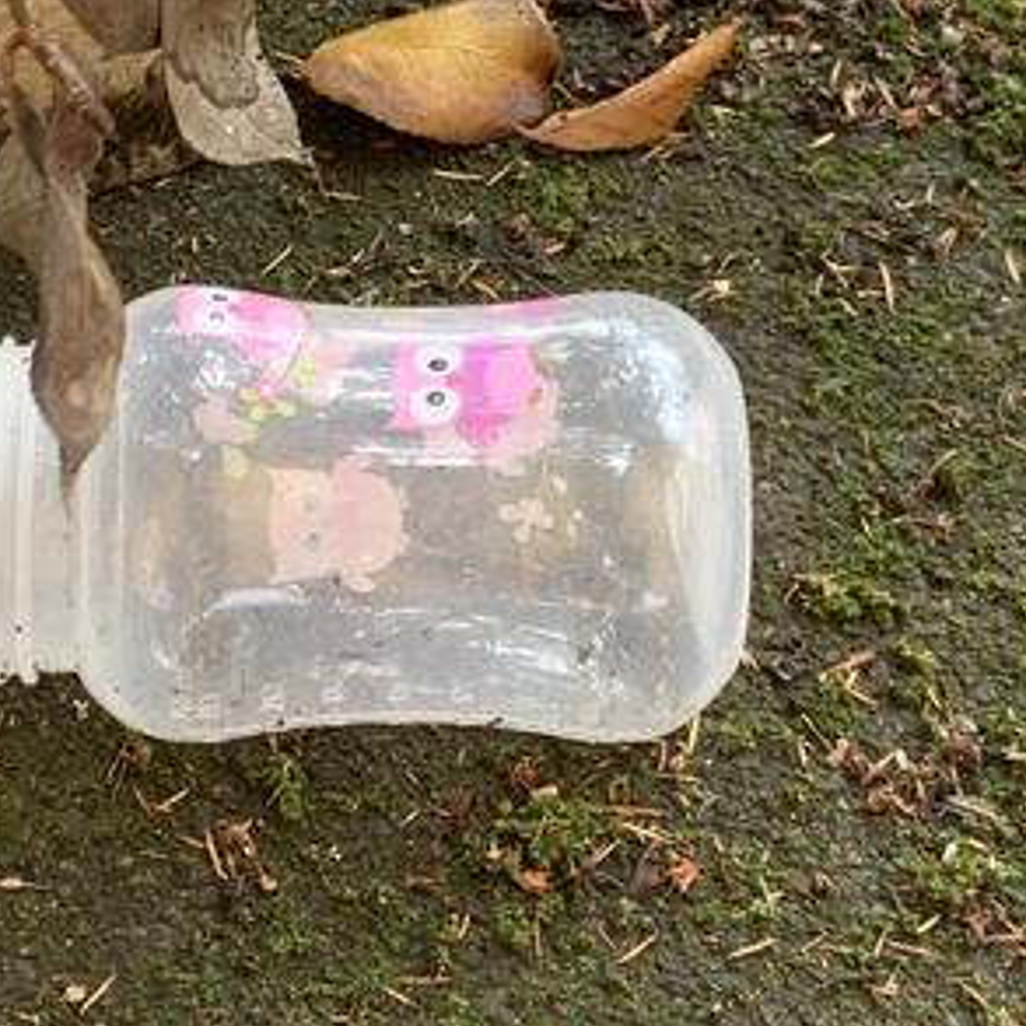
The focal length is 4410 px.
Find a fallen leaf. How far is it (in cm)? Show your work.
Location: (61, 267)
Edges: (26, 96), (71, 477)
Span in pixels = √((71 - 26)² + (477 - 96)²) = 384 px
True span ≈ 4.7 cm
Depth = focal length · true span / span in pixels = 4410 · 4.7 / 384 = 54.0 cm
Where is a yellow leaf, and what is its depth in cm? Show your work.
Location: (442, 68)
Edges: (302, 78), (555, 61)
Span in pixels = √((555 - 302)² + (78 - 61)²) = 254 px
True span ≈ 4.5 cm
Depth = focal length · true span / span in pixels = 4410 · 4.5 / 254 = 78.1 cm
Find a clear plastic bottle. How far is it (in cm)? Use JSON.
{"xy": [355, 516], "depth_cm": 73.7}
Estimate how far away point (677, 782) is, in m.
0.693
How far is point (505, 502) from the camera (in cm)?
73.7
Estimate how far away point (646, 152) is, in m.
0.789
